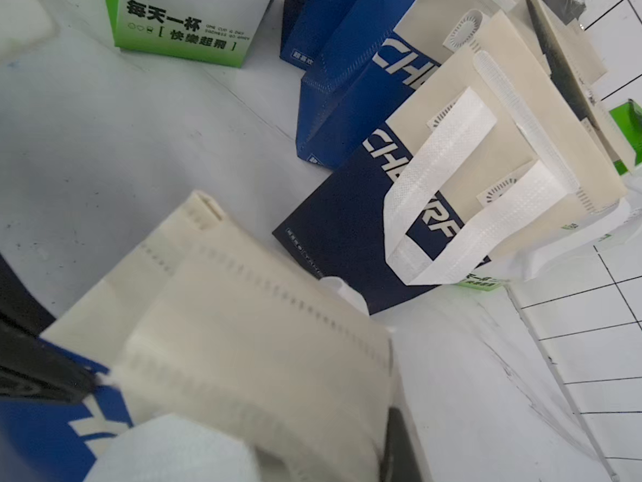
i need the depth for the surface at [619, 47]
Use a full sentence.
The camera is separated from the surface at [619, 47] by 36.3 cm.
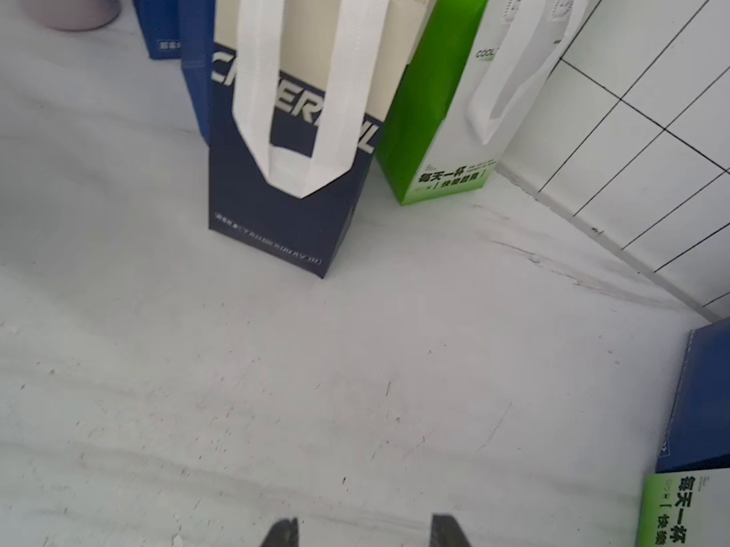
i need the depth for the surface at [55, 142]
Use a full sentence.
The camera is separated from the surface at [55, 142] by 44.1 cm.
